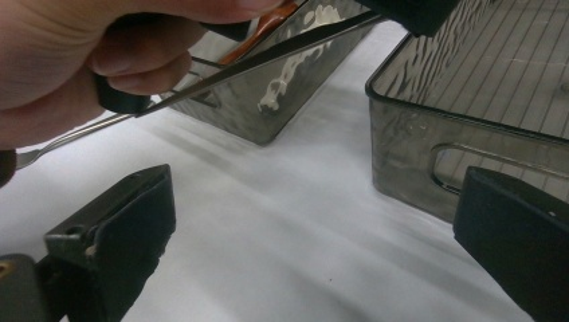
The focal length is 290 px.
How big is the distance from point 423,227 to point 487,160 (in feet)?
0.20

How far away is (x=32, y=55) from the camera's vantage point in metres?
0.09

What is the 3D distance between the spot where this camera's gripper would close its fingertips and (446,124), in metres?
0.06

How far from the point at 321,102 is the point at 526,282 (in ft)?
0.67

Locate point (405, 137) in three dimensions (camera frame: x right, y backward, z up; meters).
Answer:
(0.055, -0.132, 0.010)

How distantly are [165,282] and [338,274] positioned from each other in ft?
0.35

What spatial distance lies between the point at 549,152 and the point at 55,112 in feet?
0.59

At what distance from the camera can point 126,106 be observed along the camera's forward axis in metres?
0.13

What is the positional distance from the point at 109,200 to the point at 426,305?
0.14 m

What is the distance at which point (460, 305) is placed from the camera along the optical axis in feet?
0.45

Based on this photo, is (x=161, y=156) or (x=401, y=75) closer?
(x=401, y=75)

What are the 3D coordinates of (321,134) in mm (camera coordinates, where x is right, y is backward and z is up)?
(29, -228, 20)

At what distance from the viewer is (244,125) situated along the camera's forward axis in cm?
22.2

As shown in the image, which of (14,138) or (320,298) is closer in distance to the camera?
(14,138)

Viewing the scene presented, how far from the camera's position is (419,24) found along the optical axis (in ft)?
0.34

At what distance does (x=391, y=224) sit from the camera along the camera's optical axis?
0.17m

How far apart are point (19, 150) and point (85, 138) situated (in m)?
0.09

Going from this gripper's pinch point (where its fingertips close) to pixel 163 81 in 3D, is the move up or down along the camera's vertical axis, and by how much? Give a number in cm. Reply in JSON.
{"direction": "up", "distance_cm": 4.0}

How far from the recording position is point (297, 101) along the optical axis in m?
0.24

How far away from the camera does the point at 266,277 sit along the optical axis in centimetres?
16.8

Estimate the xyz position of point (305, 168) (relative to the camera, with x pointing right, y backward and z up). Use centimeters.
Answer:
(1.5, -21.1, -0.6)

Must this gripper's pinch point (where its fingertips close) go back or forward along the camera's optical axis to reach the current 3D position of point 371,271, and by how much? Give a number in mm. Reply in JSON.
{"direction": "forward", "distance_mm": 43}

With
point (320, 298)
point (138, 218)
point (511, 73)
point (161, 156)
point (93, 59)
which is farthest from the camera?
point (161, 156)

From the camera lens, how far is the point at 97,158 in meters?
0.28

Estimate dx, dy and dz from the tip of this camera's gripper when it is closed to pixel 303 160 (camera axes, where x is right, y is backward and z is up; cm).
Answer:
(0.6, -10.3, 0.7)

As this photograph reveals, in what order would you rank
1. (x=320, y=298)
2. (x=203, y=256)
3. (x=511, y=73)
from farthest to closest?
1. (x=511, y=73)
2. (x=203, y=256)
3. (x=320, y=298)
